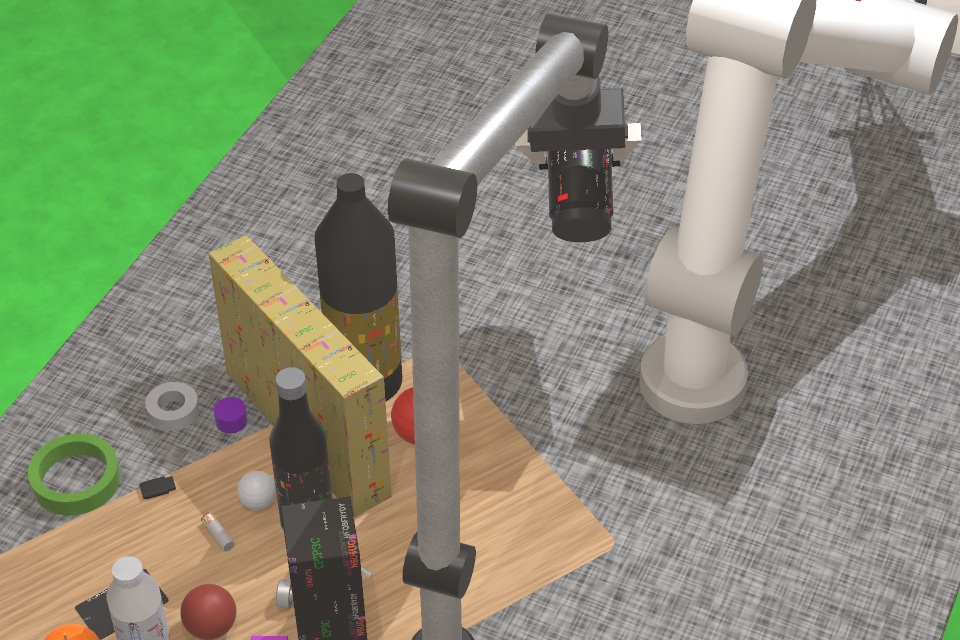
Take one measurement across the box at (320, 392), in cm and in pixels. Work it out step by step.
Real size ≈ 30.3 cm
Opposite edges: (211, 269), (389, 469)
Size in pixels = √((389 − 211)² + (469 − 269)²) = 268 px
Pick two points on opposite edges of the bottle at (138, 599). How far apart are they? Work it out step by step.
Real size ≈ 5.1 cm
Opposite edges: (109, 606), (160, 595)
Size in pixels = √((160 − 109)² + (606 − 595)²) = 52 px
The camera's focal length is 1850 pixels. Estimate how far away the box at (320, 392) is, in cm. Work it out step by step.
Distance = focal length × real size ÷ size in pixels = 1850 × 30.3 ÷ 268 = 209.2 cm
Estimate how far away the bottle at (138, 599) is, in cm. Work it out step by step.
Distance = focal length × real size ÷ size in pixels = 1850 × 5.1 ÷ 52 = 181.4 cm
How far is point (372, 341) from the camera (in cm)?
209.0
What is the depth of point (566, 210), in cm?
195.2
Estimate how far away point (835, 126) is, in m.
2.515
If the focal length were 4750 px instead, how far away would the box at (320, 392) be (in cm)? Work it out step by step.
Distance = focal length × real size ÷ size in pixels = 4750 × 30.3 ÷ 268 = 537.0 cm
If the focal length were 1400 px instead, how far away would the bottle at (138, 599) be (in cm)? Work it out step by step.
Distance = focal length × real size ÷ size in pixels = 1400 × 5.1 ÷ 52 = 137.3 cm
